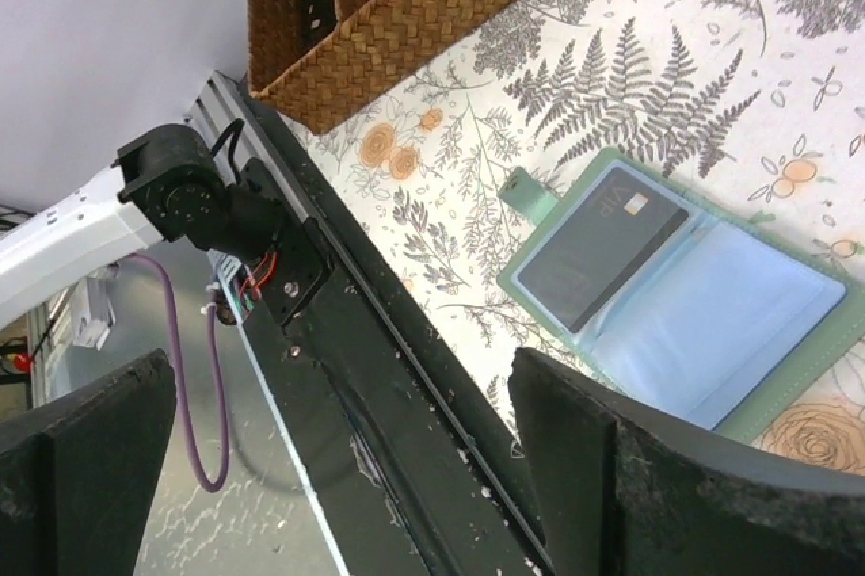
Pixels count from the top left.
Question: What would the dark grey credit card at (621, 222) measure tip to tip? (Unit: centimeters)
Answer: 9

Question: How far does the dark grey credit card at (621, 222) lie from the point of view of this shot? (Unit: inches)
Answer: 13

